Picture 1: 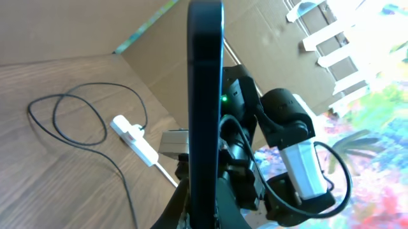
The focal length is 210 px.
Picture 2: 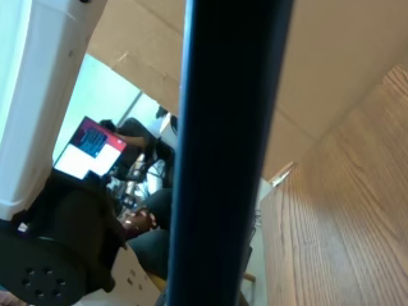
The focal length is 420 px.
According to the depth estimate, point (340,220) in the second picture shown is twenty-six inches from the camera.
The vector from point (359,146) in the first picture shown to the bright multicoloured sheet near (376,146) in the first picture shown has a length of three inches.
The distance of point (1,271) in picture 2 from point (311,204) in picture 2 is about twenty-three inches.
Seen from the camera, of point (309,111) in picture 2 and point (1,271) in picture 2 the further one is point (309,111) in picture 2.
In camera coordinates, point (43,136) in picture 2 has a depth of eleven inches.
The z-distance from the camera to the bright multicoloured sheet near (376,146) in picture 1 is forty-one inches.
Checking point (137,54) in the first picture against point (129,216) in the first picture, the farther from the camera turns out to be point (137,54) in the first picture.
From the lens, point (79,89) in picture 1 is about twenty-six inches away.
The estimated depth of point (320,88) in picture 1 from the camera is thirty-eight inches.
